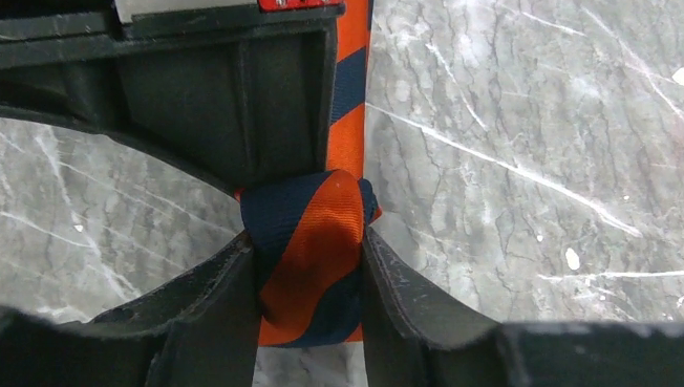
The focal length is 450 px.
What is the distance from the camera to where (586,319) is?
18.1cm

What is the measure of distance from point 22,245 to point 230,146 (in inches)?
3.90

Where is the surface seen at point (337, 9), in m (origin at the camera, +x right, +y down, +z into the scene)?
(-0.001, -0.042, 0.103)

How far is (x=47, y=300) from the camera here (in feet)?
0.533

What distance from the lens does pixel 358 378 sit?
0.167 meters

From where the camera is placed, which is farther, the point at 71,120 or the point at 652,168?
the point at 652,168

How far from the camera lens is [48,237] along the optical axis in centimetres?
16.8

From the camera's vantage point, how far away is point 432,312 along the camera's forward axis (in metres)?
0.080

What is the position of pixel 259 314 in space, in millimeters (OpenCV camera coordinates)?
(-24, 35, 133)

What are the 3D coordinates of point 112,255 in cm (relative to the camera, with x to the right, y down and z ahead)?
(-8.6, 2.3, 16.8)

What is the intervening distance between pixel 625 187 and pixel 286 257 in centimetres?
15.3

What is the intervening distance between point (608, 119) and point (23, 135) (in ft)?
0.812

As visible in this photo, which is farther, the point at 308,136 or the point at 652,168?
the point at 652,168

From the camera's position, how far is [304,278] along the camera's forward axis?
0.134m

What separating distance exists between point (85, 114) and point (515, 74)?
17.3cm

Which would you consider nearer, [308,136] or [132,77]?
[132,77]

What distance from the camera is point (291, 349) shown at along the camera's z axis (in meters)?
0.167

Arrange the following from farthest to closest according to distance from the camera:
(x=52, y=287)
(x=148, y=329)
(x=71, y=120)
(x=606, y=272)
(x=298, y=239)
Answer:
(x=606, y=272) → (x=52, y=287) → (x=298, y=239) → (x=71, y=120) → (x=148, y=329)

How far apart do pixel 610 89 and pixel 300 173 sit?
0.154 meters

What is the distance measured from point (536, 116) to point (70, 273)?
19.9 centimetres

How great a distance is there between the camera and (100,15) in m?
0.093

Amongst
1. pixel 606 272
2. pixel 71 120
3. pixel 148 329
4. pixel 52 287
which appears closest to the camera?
pixel 148 329

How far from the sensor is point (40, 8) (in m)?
0.092
